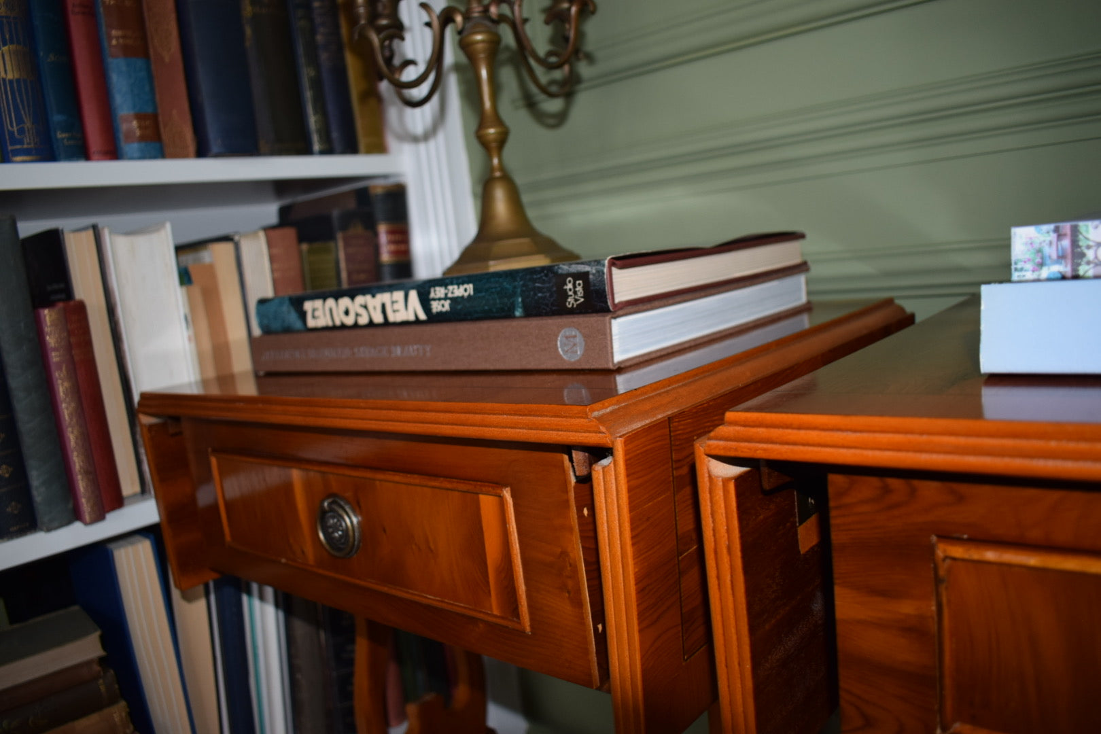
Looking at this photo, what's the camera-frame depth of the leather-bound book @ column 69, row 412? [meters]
approx. 0.934 meters

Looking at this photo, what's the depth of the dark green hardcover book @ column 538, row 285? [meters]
approx. 0.684 meters

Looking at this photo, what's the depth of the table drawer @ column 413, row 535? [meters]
approx. 0.694 meters

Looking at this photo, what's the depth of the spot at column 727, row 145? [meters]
approx. 1.004 meters

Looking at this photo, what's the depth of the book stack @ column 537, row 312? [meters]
approx. 0.690 meters

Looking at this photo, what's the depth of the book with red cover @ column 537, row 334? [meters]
approx. 0.690 meters

